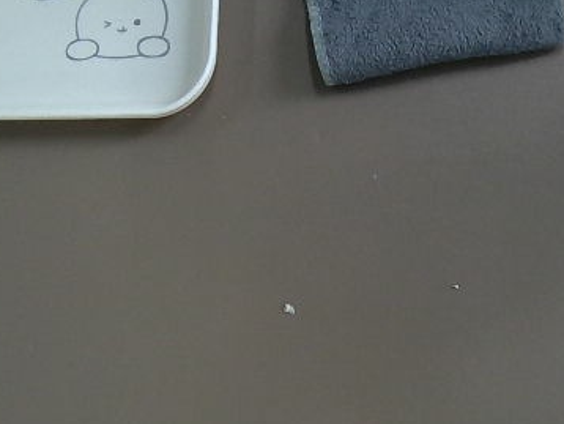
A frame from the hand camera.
Input: Tell me the distance from the camera to the surface at <268, 136>. (Unit: millimetres) Roughly is fine. Digits only.
Output: 384
Input: Determine the distance from the surface at <199, 104> to the surface at <207, 238>. (Unit: millimetres) Roughly is fine. Digits only.
Output: 72
Input: Camera distance of the surface at <101, 19>? (Unit: millimetres) Roughly is fine. Digits only.
Output: 415
Input: Give me the range from the camera to the surface at <207, 238>. (Unit: millimetres) Roughly is fine. Digits only.
Output: 382
Input: Could you check if the surface at <199, 104> is closer to the camera than 800 mm? Yes or no?
Output: Yes.
